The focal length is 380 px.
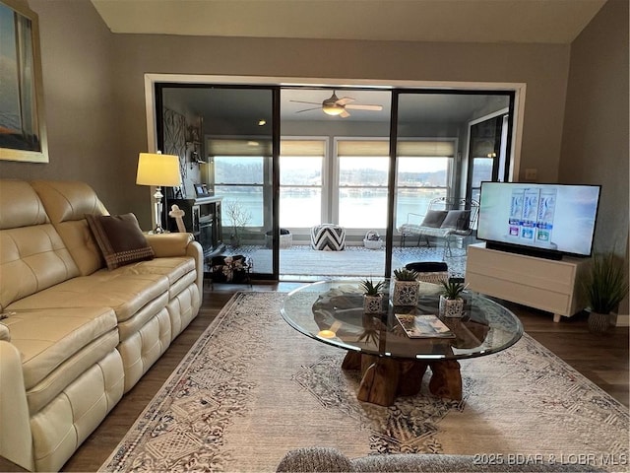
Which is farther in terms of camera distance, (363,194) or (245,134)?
(363,194)

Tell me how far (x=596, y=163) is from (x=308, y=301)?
3.05 metres

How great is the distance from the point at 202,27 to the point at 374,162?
170 inches

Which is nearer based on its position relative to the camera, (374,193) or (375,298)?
(375,298)

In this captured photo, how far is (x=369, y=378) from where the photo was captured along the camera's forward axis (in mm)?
1979

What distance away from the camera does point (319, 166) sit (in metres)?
7.41

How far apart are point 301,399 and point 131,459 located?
2.69 ft

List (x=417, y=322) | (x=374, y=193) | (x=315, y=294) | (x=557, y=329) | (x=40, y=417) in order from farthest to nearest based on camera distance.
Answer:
(x=374, y=193) → (x=557, y=329) → (x=315, y=294) → (x=417, y=322) → (x=40, y=417)

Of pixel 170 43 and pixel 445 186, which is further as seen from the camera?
pixel 445 186

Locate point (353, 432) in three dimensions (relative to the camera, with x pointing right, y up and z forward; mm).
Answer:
(180, -904, 1748)

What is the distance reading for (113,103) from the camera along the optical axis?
3947 millimetres

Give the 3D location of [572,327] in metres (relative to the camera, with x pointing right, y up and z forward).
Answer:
(2.14, -0.76, 3.14)

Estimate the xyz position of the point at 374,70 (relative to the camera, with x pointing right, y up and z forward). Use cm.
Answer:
(62, 172, 392)

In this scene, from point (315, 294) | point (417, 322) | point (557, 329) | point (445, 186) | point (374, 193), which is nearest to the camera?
point (417, 322)

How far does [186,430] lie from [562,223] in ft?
10.7

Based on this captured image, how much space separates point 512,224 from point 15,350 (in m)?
3.72

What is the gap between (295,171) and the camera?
24.4 feet

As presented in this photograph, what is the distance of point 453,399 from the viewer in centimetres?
202

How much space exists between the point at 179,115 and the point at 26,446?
359cm

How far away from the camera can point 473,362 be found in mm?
2447

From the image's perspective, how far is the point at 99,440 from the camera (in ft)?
5.53

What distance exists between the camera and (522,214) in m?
3.50

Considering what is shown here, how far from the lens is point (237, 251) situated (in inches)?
177
